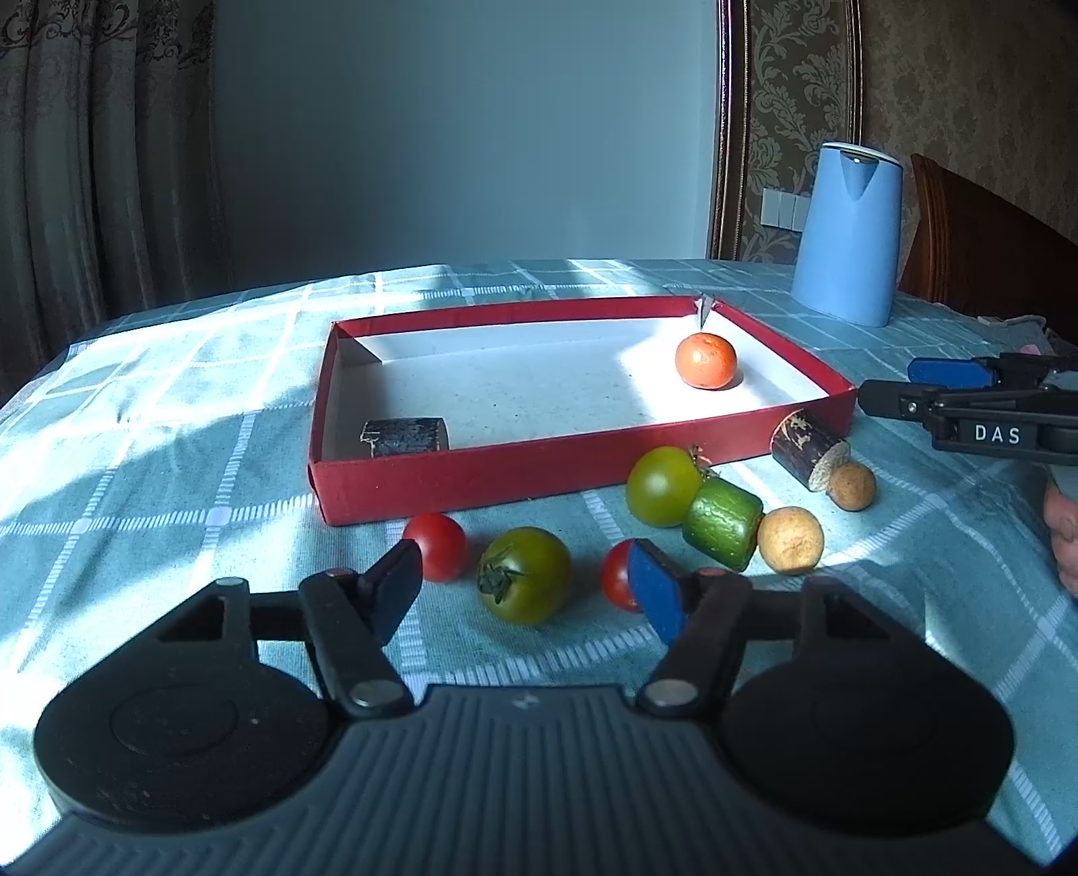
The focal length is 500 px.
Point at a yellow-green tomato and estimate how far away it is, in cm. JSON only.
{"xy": [664, 486], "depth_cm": 20.1}
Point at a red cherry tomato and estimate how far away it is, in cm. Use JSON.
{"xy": [436, 546], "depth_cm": 17.7}
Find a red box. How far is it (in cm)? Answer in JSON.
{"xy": [472, 486], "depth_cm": 21.1}
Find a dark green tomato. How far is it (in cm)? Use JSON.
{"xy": [533, 587], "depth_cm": 15.8}
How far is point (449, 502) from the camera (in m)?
0.214
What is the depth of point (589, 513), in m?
0.223
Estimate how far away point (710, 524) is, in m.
0.185
